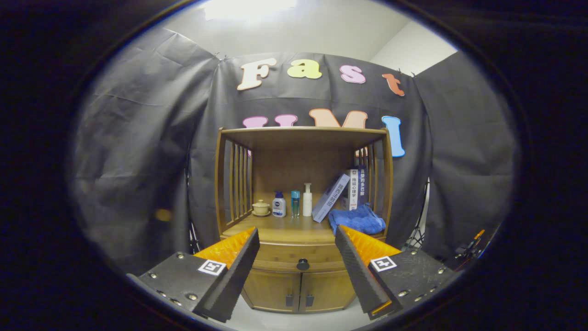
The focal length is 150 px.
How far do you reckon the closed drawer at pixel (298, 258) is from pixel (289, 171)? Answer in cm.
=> approx. 49.7 cm
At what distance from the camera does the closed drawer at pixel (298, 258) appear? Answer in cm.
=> approx. 39.2 cm
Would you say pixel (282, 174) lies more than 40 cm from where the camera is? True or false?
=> true
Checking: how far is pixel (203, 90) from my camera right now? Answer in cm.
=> approx. 74.1 cm
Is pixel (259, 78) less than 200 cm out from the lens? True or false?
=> true
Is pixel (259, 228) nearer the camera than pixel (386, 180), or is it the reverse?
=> pixel (386, 180)
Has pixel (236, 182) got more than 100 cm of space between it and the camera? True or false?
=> false
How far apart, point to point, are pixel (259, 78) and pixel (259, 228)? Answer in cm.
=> approx. 108.5 cm
